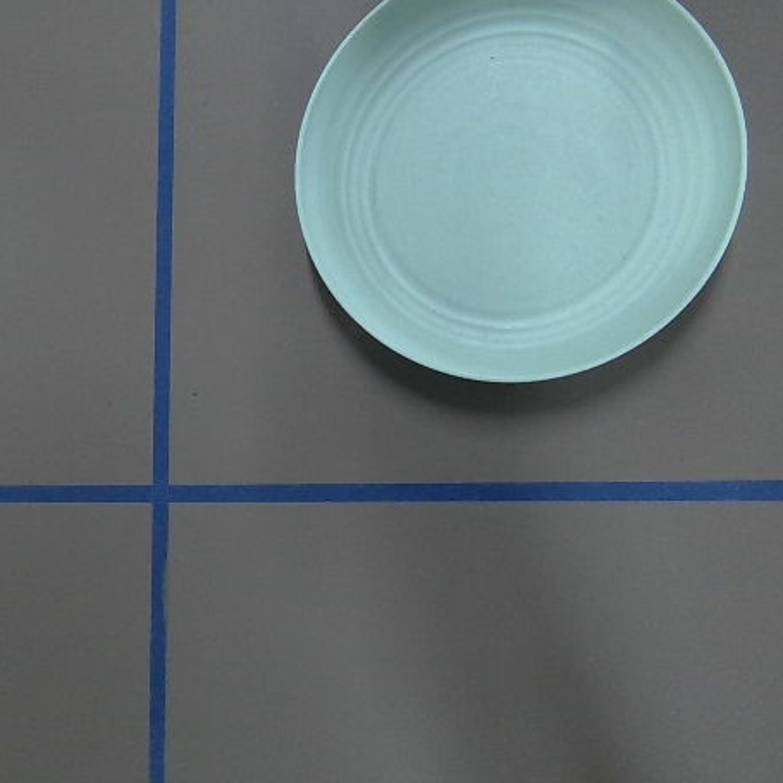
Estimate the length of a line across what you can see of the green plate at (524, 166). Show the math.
Physical span ≈ 23.2 cm
Opposite edges: (295, 170), (746, 170)
Apparent span = 746 - 295 = 451 px
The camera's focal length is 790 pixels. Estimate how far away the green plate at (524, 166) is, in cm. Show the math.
Distance from the camera = focal length * physical span / apparent span = 790 * 23.2 / 451 = 40.6 cm
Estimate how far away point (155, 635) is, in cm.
46.2
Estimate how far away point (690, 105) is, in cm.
41.3
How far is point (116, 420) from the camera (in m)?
0.477
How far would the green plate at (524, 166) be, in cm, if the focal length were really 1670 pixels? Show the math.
Distance from the camera = focal length * physical span / apparent span = 1670 * 23.2 / 451 = 85.9 cm
